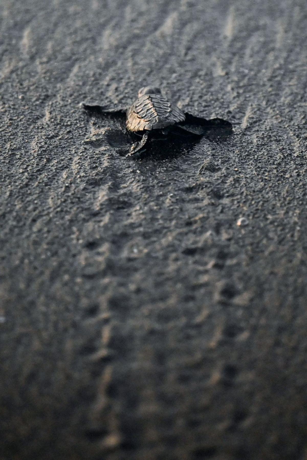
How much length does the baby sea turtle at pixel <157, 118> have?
8.6 centimetres.
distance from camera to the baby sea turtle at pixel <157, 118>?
37.9 centimetres.
